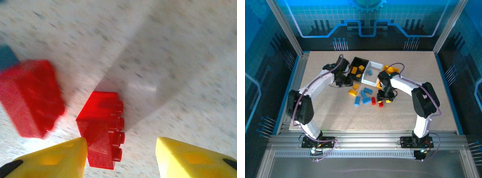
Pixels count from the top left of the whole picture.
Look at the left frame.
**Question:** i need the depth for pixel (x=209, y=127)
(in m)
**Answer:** 0.109 m

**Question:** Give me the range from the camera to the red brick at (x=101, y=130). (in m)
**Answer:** 0.086 m

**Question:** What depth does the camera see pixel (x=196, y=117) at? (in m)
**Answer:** 0.106 m

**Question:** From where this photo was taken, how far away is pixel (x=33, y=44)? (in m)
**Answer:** 0.098 m

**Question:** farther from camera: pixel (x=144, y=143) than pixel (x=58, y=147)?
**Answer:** yes

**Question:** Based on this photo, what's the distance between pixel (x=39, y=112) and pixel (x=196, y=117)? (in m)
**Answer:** 0.110 m

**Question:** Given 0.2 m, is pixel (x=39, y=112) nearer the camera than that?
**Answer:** yes

